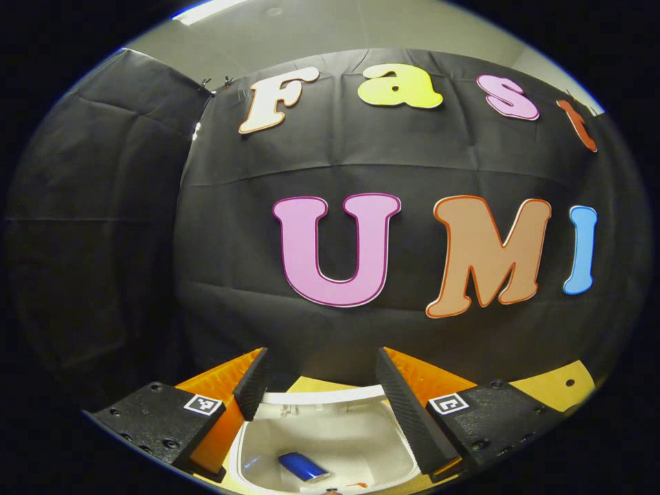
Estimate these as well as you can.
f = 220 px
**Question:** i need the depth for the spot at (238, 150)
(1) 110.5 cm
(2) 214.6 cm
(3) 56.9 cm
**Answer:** 3

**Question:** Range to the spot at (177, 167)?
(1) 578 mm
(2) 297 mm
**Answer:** 1

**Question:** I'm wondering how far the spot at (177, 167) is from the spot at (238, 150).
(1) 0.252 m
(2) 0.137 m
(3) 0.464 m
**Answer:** 1

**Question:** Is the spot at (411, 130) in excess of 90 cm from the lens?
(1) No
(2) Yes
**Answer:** 1

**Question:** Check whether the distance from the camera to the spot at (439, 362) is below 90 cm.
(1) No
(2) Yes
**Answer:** 2

